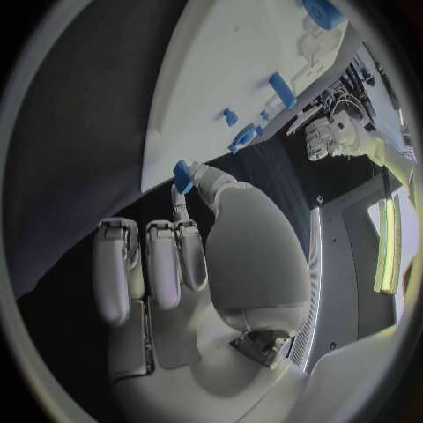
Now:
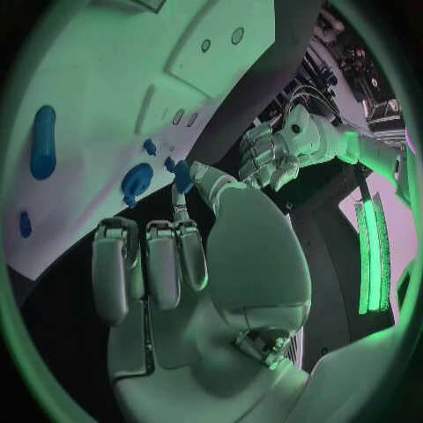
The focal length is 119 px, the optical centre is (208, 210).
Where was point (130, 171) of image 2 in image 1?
[247, 126]
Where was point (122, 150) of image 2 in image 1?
[257, 111]
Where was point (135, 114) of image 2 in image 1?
[272, 95]
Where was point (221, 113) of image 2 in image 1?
hidden
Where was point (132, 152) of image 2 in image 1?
[256, 114]
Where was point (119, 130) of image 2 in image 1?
[265, 100]
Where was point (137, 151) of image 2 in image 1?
[257, 115]
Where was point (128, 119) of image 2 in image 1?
[270, 96]
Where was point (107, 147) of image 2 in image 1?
[257, 106]
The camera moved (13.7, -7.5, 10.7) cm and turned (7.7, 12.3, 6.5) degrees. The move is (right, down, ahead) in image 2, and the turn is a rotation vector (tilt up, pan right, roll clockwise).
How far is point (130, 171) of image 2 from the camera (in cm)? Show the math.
In image 1: (247, 126)
Lens distortion: too large to triangulate
Depth by eye ≈ 15.5 cm
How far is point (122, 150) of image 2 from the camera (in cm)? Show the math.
In image 1: (257, 111)
Lens distortion: too large to triangulate
Depth by eye ≈ 11.3 cm
